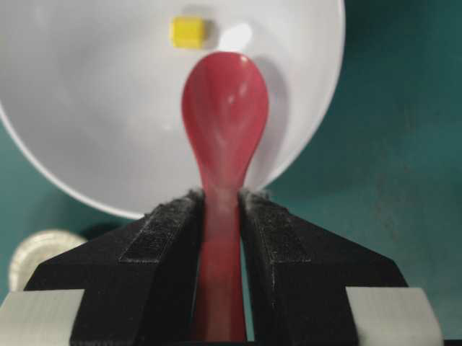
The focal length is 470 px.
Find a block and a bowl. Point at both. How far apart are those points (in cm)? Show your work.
Block: at (187, 32), depth ≈ 21.7 cm
Bowl: at (94, 109), depth ≈ 22.5 cm
Offset in the image plane ≈ 5.7 cm
Depth offset = 22.5 − 21.7 = 0.8 cm
Total distance = √(offset in the image plane² + depth offset²) = √(5.7² + 0.8²) = 5.8 cm
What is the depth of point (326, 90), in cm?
18.8
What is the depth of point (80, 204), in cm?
28.2
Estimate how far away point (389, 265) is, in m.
0.09
